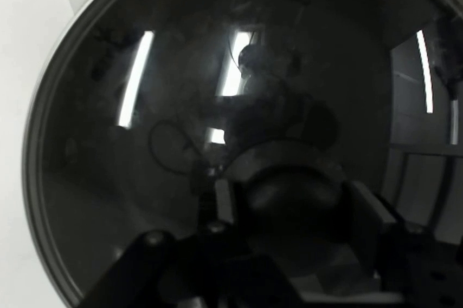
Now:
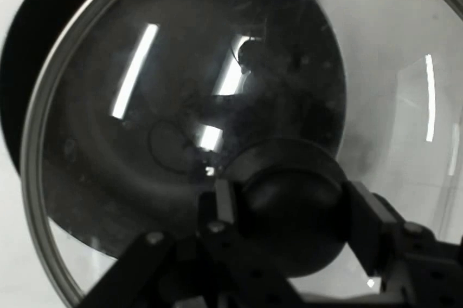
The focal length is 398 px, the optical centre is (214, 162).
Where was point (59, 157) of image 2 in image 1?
moved
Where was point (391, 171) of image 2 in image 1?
out of view
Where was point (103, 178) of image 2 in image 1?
moved
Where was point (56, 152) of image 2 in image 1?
moved
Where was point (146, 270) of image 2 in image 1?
on the gripper
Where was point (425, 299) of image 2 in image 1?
on the gripper
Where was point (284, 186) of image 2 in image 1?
moved
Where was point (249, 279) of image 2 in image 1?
on the gripper
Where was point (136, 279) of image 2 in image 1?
on the gripper
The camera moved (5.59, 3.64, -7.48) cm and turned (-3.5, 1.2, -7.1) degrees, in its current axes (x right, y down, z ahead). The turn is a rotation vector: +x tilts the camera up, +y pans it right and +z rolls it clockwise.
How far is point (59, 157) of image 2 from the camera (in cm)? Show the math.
Match in image 1: it moved, so can't triangulate
Depth ≈ 21.9 cm
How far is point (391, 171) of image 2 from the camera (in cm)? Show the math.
Match in image 1: out of view, so can't triangulate
Depth ≈ 39.9 cm
